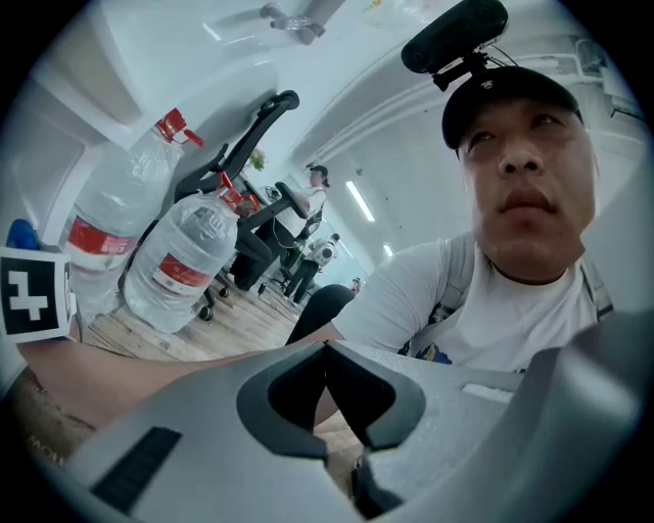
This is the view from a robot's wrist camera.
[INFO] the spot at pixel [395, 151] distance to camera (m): 2.41
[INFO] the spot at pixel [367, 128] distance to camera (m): 1.94
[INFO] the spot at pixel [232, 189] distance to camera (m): 0.46
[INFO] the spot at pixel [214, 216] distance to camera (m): 0.39
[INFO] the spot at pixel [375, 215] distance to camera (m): 4.14
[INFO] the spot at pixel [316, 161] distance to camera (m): 3.41
